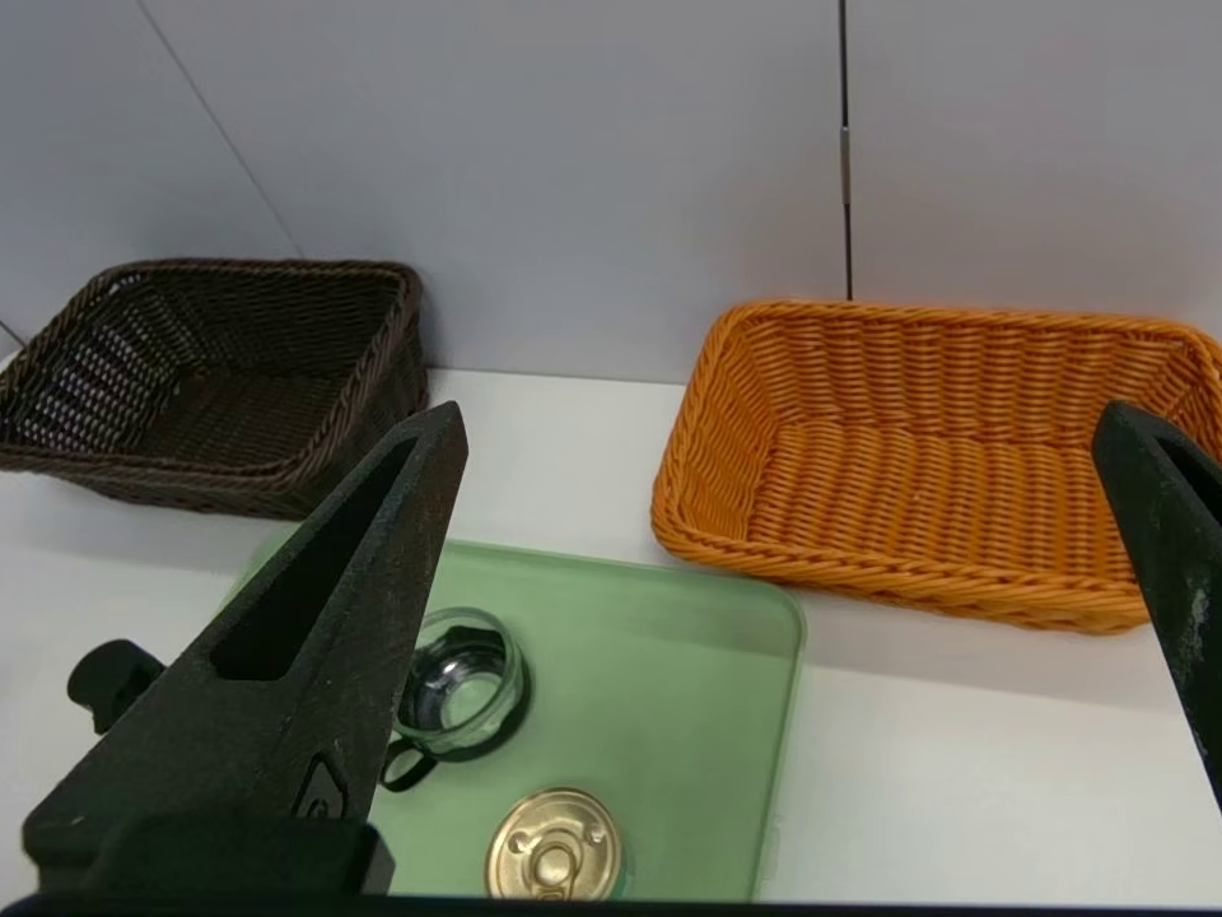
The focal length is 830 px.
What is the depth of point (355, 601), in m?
0.081
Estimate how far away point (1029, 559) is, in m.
0.479
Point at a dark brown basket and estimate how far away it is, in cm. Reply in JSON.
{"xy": [220, 377], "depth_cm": 69.7}
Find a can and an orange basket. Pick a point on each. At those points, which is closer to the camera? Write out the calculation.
Can: at (554, 857), depth ≈ 38.5 cm
Orange basket: at (877, 469), depth ≈ 53.8 cm
Compare the depths: 38.5 < 53.8
Closer: can
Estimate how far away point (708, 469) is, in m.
0.490
